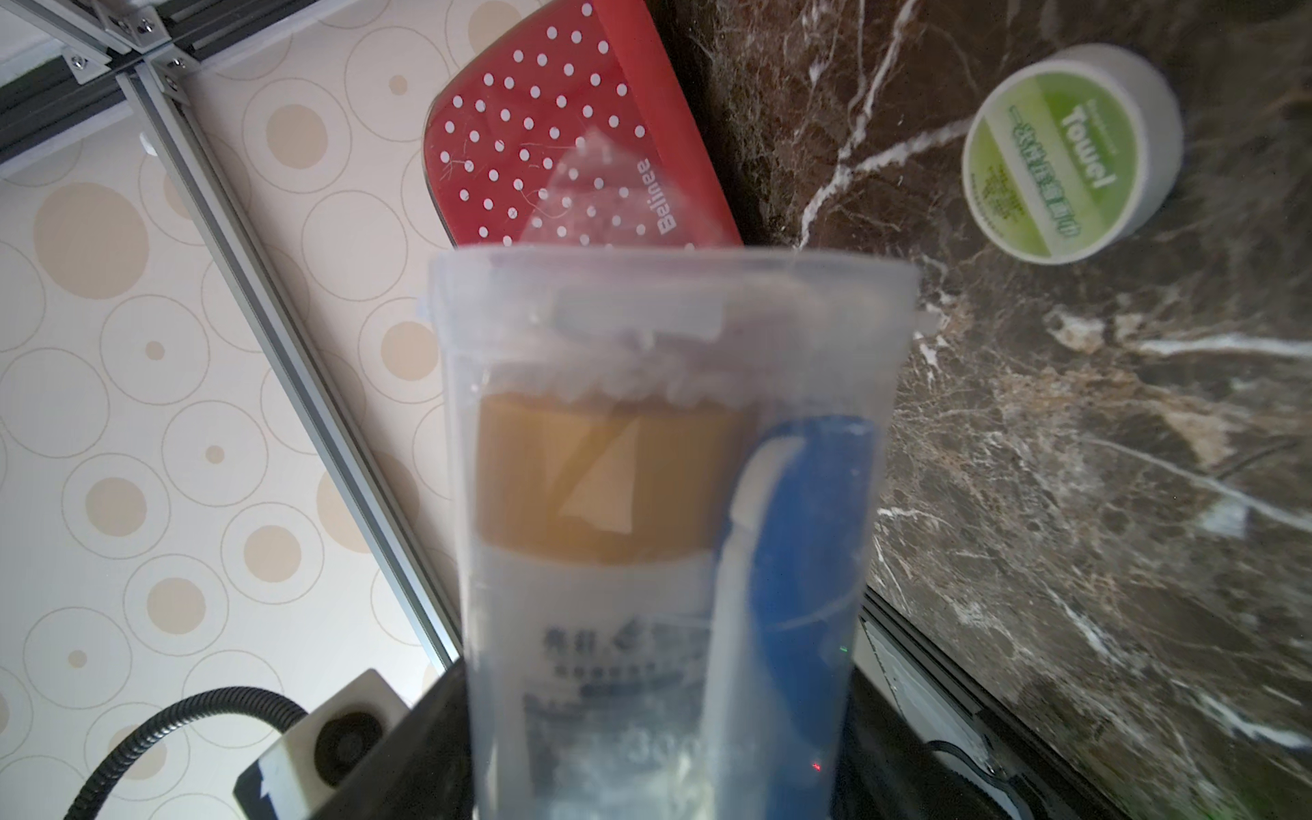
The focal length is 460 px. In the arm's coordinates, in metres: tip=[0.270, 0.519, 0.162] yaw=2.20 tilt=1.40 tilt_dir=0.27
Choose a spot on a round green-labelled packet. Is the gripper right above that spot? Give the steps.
Round green-labelled packet: pixel (1064, 152)
Spot straight below the gripper: (1308, 343)
Gap right in the picture ≈ -0.053 m
Gap up in the picture ≈ -0.020 m, after correcting for the viewing angle (in raw pixels, the point is above the landing spot)
Picture right, in the arm's axes = (cos(yaw), sin(yaw)) = (cos(2.20), sin(2.20)) = (-0.589, 0.808)
Picture up, in the arm's axes = (-sin(yaw), cos(yaw)) = (-0.808, -0.589)
Move = gap right × picture right + gap up × picture up = -0.053 × (-0.589, 0.808) + (-0.020) × (-0.808, -0.589) = (0.047, -0.031) m
New position = tip + move = (0.270, 0.519) + (0.047, -0.031) = (0.317, 0.488) m
Distance to move = √(0.047² + (-0.031)²) = 0.056 m
Lined up (within 0.02 m)? 0.056 ≥ 0.02, so no
